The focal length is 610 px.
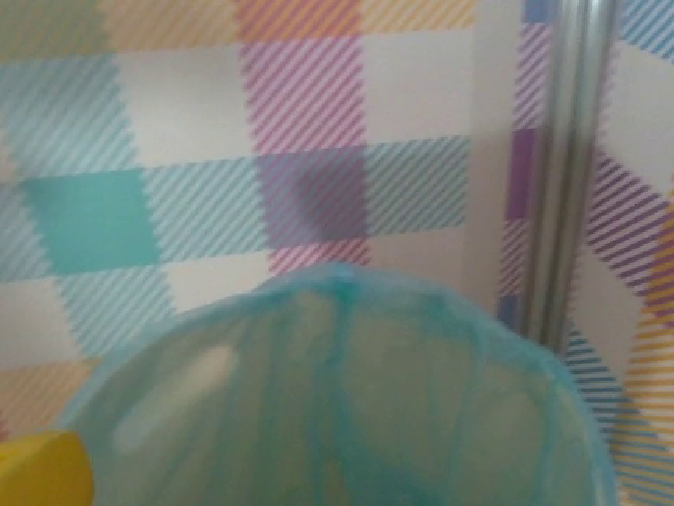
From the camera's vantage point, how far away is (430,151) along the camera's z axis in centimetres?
50.3

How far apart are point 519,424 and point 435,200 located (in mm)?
242

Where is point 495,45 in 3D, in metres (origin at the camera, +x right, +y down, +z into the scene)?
(0.124, -0.161, 0.462)

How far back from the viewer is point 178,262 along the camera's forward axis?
527 millimetres

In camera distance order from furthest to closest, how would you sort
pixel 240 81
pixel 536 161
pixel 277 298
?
pixel 536 161 > pixel 240 81 > pixel 277 298

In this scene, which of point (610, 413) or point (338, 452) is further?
point (610, 413)

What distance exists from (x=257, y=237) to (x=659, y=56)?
334 mm

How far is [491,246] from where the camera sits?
56.3 centimetres

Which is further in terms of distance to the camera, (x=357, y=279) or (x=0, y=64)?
(x=0, y=64)

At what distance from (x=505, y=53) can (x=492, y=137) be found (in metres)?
0.070

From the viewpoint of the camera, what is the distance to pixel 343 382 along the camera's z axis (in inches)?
16.02

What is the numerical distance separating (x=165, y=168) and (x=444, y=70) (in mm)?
229

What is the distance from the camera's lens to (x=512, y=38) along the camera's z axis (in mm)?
460

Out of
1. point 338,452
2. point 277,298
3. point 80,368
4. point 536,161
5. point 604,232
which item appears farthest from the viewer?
point 80,368

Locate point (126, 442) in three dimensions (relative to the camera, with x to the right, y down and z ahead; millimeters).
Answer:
(-113, 103, 344)

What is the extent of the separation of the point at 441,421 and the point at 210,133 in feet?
0.882

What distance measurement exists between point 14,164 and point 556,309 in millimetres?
471

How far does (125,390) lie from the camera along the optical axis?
1.135 feet

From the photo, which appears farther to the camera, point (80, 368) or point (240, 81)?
point (80, 368)

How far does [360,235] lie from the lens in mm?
537

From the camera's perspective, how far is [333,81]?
0.461m

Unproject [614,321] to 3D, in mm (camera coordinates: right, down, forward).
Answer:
(229, 56, 489)

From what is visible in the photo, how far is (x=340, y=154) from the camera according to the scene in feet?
1.621
